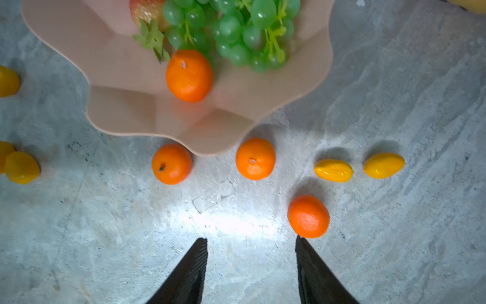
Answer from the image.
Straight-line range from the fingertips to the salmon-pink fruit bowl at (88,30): 0.218 m.
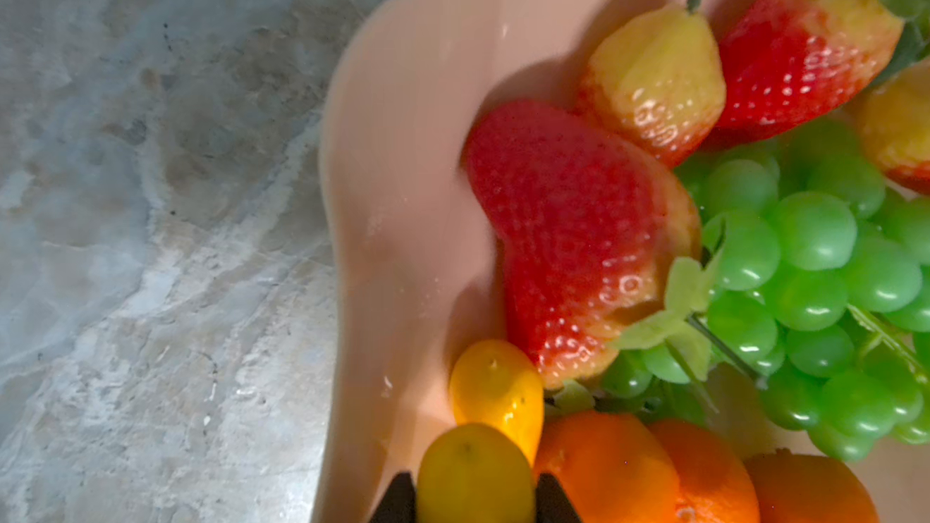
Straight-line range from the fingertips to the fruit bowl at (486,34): 0.089 m.
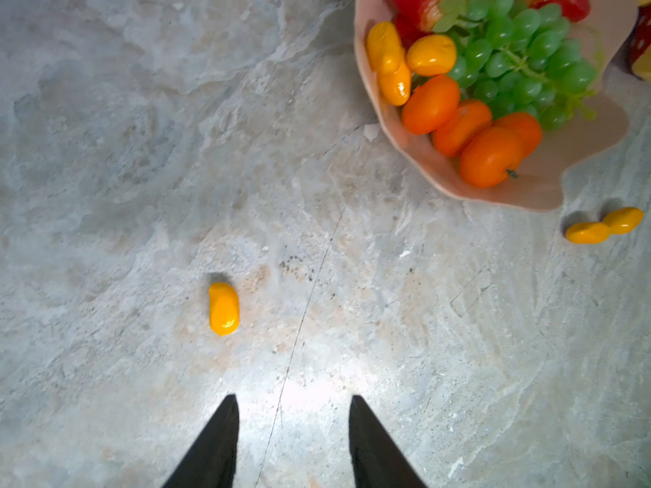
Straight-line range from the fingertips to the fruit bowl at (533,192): 0.252 m.
